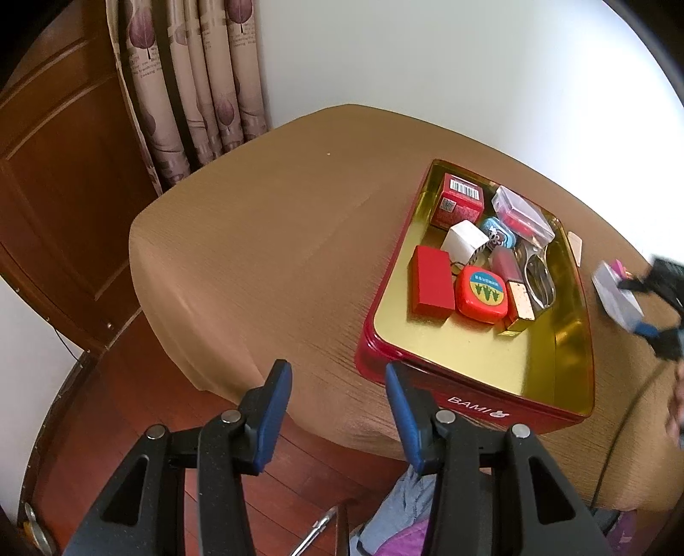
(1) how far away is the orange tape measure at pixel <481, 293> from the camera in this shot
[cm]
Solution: 18.1 centimeters
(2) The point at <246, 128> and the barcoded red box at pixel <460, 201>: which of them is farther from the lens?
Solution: the point at <246, 128>
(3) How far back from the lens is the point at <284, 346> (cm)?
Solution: 18.6 centimeters
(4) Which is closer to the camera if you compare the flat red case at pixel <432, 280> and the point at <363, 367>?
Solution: the point at <363, 367>
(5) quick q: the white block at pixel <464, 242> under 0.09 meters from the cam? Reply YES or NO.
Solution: NO
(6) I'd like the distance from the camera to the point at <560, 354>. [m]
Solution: 0.169 meters
